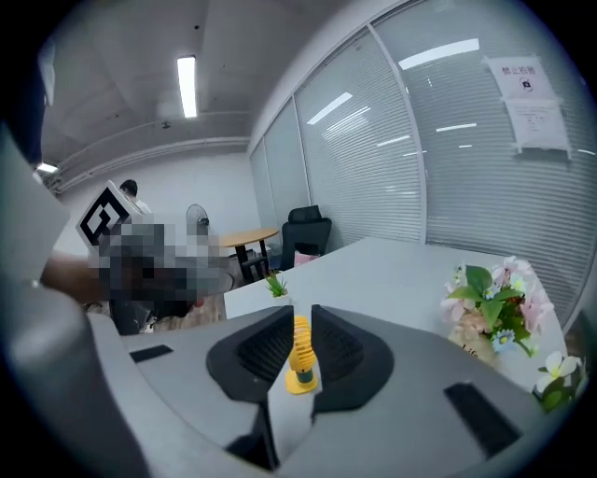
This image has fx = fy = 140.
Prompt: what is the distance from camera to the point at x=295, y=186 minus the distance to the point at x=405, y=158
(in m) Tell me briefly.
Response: Estimated 1.06 m.

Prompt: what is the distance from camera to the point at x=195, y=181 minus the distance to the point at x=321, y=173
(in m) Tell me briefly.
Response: Estimated 1.34 m.

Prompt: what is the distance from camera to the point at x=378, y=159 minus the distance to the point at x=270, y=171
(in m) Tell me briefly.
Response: Estimated -1.40 m.

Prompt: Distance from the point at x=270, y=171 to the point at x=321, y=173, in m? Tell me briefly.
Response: Around 1.26 m, point to point.

